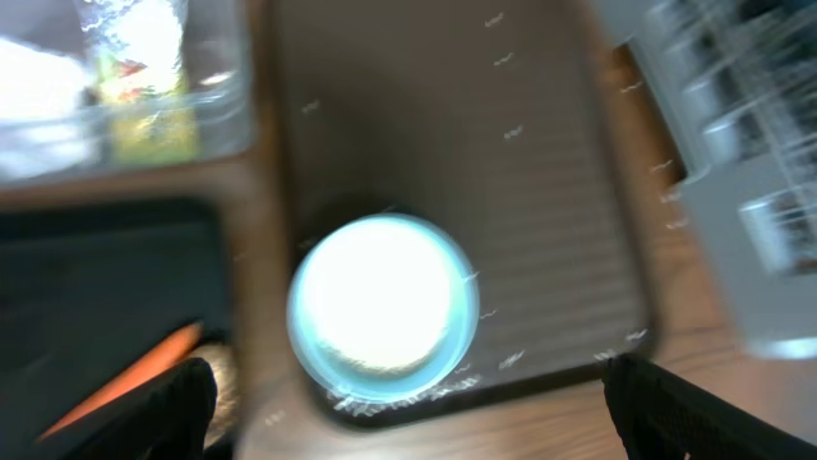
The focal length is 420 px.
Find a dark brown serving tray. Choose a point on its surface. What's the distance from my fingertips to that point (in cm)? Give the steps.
Where the fingertips would meet: at (407, 377), depth ≈ 9.5 cm
Dark brown serving tray: at (443, 119), depth ≈ 36.5 cm
Forward = object depth − fingertip depth = 36.5 − 9.5 = 27.0 cm
Right of the fingertips ≈ 2.9 cm
Down from the fingertips ≈ -13.1 cm
Straight-line distance = √(forward² + right² + down²) = √(27.0² + 2.9² + (-13.1)²) = 30.1 cm
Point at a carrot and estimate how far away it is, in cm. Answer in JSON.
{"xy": [169, 352], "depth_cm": 27.1}
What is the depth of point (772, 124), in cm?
30.4
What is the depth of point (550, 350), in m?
0.333
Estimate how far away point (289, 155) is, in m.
0.334
